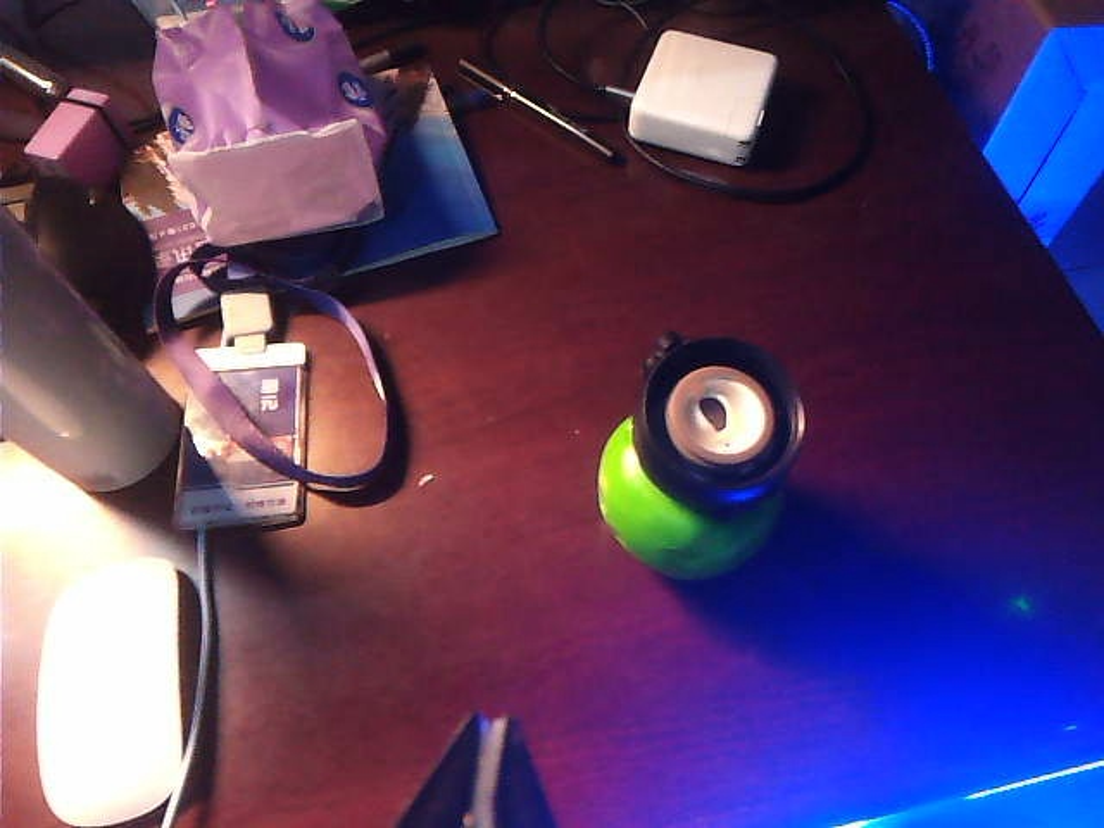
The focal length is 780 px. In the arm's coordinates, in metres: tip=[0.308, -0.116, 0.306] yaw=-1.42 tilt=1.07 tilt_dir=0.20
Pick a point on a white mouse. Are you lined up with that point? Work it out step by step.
White mouse: pixel (112, 694)
Where the gripper would land if lowered vertically: below the image
Gap right in the image ~ -0.206 m
Gap up in the image ~ 0.059 m
Image right, in the arm's axes = (cos(yaw), sin(yaw)) = (cos(-1.42), sin(-1.42)) = (0.150, -0.989)
Image up, in the arm's axes = (-sin(yaw), cos(yaw)) = (0.989, 0.150)
Move = gap right * image right + gap up * image up = -0.206 * (0.150, -0.989) + 0.059 * (0.989, 0.150) = (0.027, 0.213) m
Goal = tip + move = (0.308, -0.116) + (0.027, 0.213) = (0.335, 0.097) m
Length of the move = sqrt(0.027**2 + 0.213**2) = 0.215 m
Lined up (within 0.02 m)? 0.215 >= 0.02, so no
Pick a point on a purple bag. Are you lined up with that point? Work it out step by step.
Purple bag: pixel (266, 95)
Where the gripper would land if lowered vertically: below the image
Gap right in the image ~ -0.160 m
Gap up in the image ~ 0.332 m
Image right, in the arm's axes = (cos(yaw), sin(yaw)) = (cos(-1.42), sin(-1.42)) = (0.150, -0.989)
Image up, in the arm's axes = (-sin(yaw), cos(yaw)) = (0.989, 0.150)
Move = gap right * image right + gap up * image up = -0.160 * (0.150, -0.989) + 0.332 * (0.989, 0.150) = (0.304, 0.208) m
Goal = tip + move = (0.308, -0.116) + (0.304, 0.208) = (0.612, 0.092) m
Length of the move = sqrt(0.304**2 + 0.208**2) = 0.368 m
Lined up (within 0.02 m)? 0.368 >= 0.02, so no
